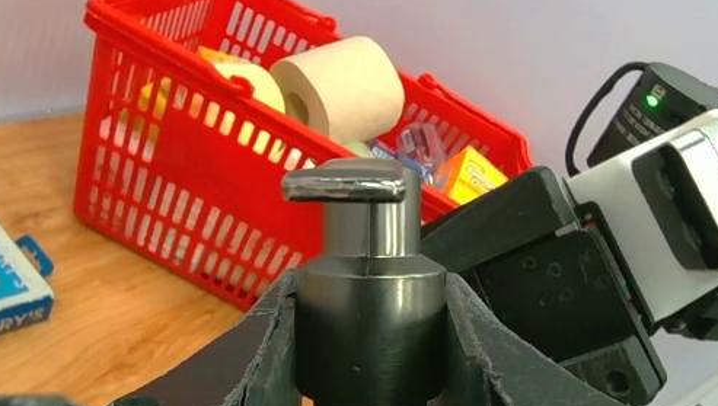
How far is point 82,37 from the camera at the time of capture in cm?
79.5

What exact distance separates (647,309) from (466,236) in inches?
2.71

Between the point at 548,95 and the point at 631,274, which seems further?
the point at 548,95

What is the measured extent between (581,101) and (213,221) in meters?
0.471

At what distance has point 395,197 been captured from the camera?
11.2 cm

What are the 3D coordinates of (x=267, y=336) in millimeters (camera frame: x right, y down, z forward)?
(-15, 22, 103)

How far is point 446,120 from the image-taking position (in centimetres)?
80.1

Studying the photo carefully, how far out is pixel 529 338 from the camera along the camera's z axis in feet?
0.750

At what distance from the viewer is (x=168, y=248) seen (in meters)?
0.646

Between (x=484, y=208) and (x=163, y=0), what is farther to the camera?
(x=163, y=0)

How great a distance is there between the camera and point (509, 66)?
805 millimetres

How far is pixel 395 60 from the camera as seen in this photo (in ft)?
2.854

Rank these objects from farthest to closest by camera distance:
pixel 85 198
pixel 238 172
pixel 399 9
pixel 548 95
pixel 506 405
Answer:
pixel 399 9 > pixel 548 95 > pixel 85 198 > pixel 238 172 > pixel 506 405

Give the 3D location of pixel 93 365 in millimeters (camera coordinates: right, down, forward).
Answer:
(-224, 138, 535)

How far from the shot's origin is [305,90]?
65.6 centimetres

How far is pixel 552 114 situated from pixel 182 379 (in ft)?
2.532

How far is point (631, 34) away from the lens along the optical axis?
0.733 meters

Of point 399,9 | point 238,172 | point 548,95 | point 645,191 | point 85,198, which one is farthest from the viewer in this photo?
point 399,9

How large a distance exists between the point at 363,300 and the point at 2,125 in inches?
29.63

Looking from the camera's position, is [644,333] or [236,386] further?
[644,333]

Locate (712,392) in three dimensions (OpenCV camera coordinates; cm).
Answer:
(29.0, 15.5, 50.1)

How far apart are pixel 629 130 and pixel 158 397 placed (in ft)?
0.820

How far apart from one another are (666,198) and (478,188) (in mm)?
427
